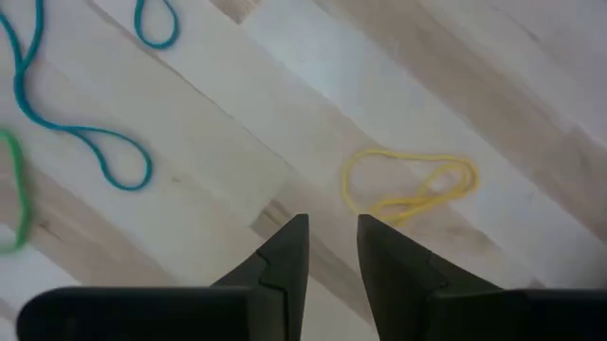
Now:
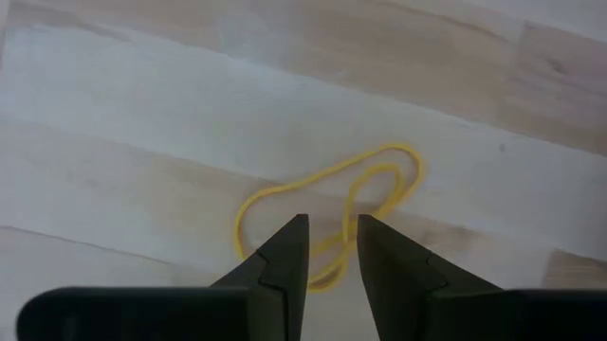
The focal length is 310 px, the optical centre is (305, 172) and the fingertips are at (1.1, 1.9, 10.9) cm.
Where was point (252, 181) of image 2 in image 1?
[370, 141]
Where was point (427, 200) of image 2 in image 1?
[471, 205]
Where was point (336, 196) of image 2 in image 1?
[417, 176]
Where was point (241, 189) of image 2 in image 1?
[358, 141]
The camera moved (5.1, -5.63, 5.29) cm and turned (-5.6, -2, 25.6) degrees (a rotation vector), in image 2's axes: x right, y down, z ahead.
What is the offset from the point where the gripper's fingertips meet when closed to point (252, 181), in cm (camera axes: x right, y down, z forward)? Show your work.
Match in image 1: (370, 141)
Lens distortion: small
Without the rotation = (370, 141) rotated by (5.6, 2, -25.6) degrees = (355, 82)
Disparity in x = 355 - 252 = 103 px
Pixels from centre = 355 - 305 = 50 px
Depth = (focal length * move right - pixels from centre * move ahead) / disparity = (310 * 5.1 - 50 * 5.29) / 103 = (1581 - 264.5) / 103 = 1316.5 / 103 = 12.8 cm
Right of the camera = (x - centre x) * depth / focal length = (252 - 305) * 12.8 / 310 = -2.2 cm
Down from the camera = (y - centre y) * depth / focal length = (181 - 172) * 12.8 / 310 = 0.4 cm
From the fingertips = (right, down, depth) - fingertips = (-2.2, 0.4, 12.8) - (1.1, 1.9, 10.9) = (-3.3, -1.5, 1.9) cm
Is that point where the fingertips would close? no
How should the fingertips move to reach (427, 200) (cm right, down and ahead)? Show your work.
Match in image 1: (471, 205)
Lens distortion: small
Without the rotation = (471, 205) rotated by (5.6, 2, -25.6) degrees = (477, 97)
Disparity in y = 97 - 200 = -103 px
Pixels from centre = 97 - 172 = -75 px
Depth = (focal length * move down - pixels from centre * move ahead) / disparity = (310 * (-5.63) - (-75) * 5.29) / (-103) = (-1745.3 - (-396.75)) / (-103) = -1348.55 / (-103) = 13.1 cm
Right of the camera = (x - centre x) * depth / focal length = (427 - 305) * 13.1 / 310 = 5.2 cm
Down from the camera = (y - centre y) * depth / focal length = (200 - 172) * 13.1 / 310 = 1.2 cm
From the fingertips = (right, down, depth) - fingertips = (5.2, 1.2, 13.1) - (1.1, 1.9, 10.9) = (4.1, -0.7, 2.2) cm
Is that point where the fingertips would close? no
